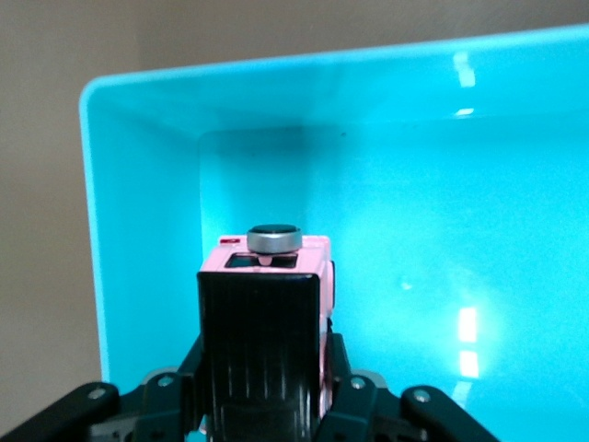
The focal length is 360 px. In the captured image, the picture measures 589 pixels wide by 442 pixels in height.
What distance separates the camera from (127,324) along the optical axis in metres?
0.19

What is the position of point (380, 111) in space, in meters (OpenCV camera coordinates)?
(0.051, -0.067, 0.216)

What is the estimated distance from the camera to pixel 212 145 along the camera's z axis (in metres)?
0.26

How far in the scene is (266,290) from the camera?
0.13 metres

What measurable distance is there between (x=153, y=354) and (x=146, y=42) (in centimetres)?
22.4

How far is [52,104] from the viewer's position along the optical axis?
0.29 meters

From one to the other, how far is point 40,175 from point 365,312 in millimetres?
289

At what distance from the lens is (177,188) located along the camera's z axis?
242 mm

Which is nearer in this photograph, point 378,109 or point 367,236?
point 378,109

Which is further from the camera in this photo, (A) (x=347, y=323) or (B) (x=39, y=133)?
(B) (x=39, y=133)

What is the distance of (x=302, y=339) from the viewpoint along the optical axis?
0.12 m

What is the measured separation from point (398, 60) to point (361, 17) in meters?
0.11

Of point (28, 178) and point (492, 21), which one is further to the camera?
point (28, 178)

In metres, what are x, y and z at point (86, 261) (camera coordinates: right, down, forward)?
(-0.176, 0.032, 0.297)

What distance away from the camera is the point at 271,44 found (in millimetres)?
248

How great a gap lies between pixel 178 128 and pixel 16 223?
0.19 metres

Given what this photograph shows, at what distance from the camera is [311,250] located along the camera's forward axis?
0.14 metres

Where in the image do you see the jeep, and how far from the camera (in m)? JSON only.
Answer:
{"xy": [276, 267], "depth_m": 0.131}
